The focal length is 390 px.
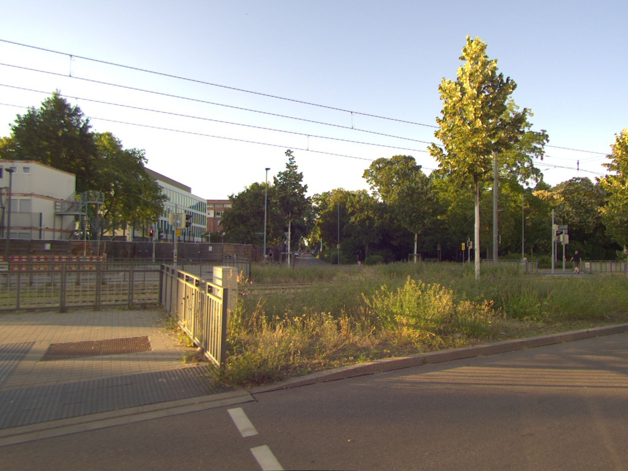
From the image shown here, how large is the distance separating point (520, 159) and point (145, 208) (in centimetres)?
5819

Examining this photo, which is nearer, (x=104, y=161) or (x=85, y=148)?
(x=85, y=148)

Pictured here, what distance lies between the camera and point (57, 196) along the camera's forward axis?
37.3 metres

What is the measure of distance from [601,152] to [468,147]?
8.33 m

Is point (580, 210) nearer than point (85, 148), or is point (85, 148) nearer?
point (85, 148)

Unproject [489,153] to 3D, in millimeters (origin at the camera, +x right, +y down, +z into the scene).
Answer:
(4126, -1859, 9152)

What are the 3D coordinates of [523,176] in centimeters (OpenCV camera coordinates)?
(3069, -836, 5701)

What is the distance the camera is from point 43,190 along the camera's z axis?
35.1m

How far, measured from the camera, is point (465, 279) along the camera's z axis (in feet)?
25.2

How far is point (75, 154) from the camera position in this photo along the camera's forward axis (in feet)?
148

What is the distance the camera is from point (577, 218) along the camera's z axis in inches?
2107

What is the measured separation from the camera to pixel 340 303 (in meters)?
7.13

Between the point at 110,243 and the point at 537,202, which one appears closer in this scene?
the point at 110,243

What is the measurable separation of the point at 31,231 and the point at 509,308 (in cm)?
3862

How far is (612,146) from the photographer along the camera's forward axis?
1433cm

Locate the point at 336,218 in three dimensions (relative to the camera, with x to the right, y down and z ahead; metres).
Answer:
(3.43, -2.49, 57.68)

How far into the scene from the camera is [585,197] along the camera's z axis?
52.9 meters

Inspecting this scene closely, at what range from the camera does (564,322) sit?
7.03 meters

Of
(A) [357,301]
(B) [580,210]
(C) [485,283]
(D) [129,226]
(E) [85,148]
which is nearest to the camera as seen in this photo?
(A) [357,301]

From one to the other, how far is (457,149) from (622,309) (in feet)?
16.3

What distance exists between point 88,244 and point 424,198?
25.7 meters

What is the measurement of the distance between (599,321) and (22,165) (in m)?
41.3

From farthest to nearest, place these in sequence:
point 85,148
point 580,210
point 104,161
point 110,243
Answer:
point 104,161 → point 580,210 → point 85,148 → point 110,243
